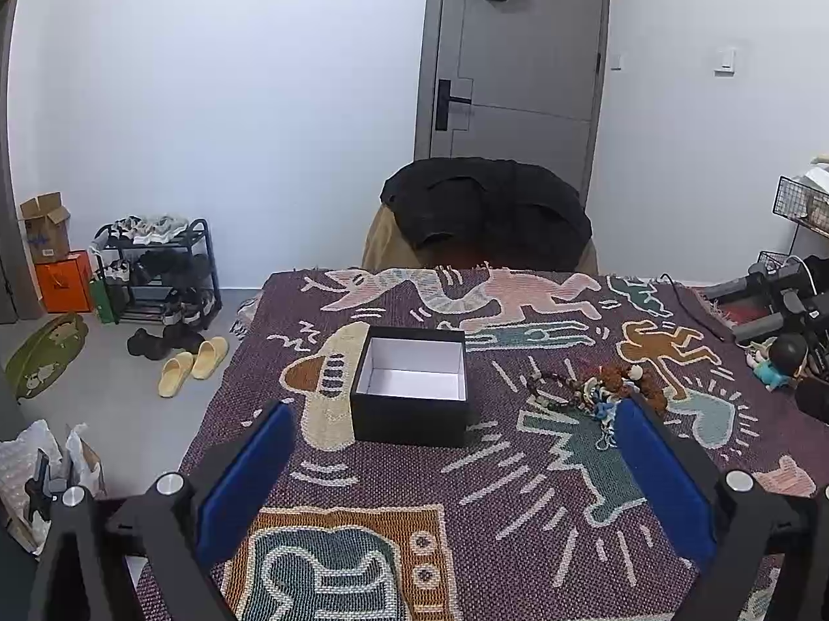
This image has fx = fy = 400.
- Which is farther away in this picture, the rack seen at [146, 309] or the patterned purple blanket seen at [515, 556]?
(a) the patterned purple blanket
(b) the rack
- b
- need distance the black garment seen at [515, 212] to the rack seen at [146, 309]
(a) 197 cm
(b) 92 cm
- a
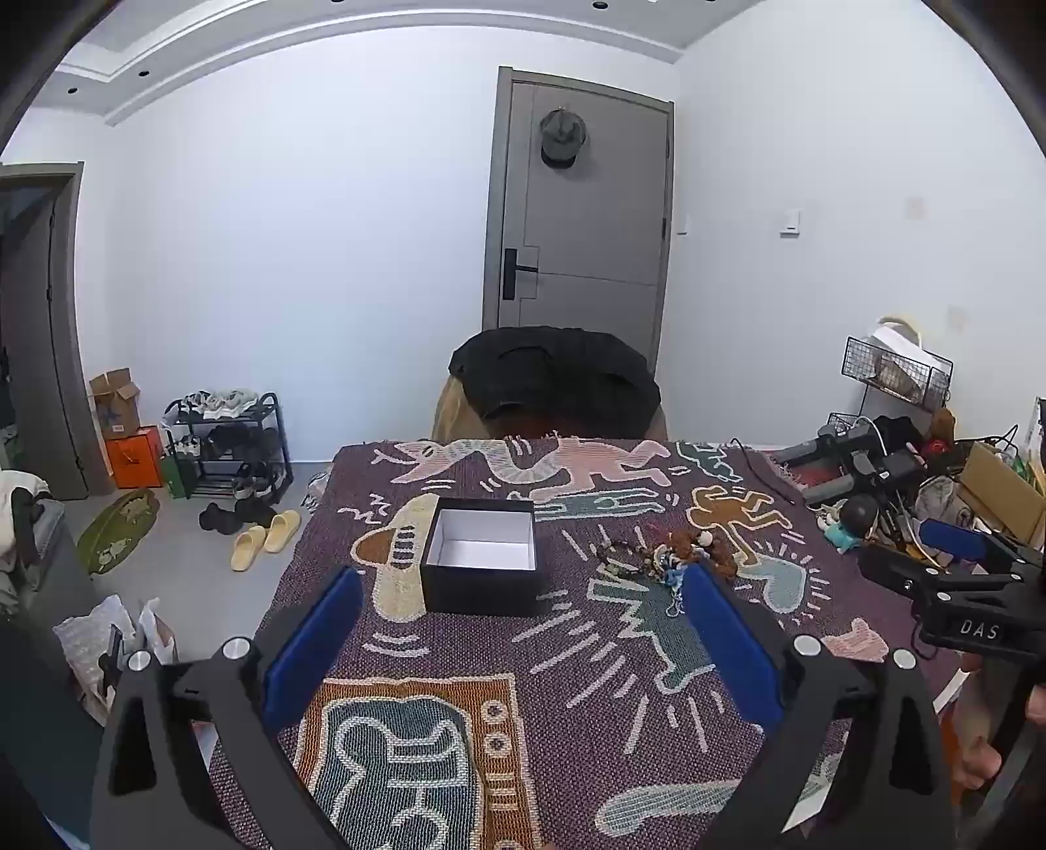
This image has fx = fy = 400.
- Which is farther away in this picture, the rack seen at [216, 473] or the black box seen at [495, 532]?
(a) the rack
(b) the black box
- a
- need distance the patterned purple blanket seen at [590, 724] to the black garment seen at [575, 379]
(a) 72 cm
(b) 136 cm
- a
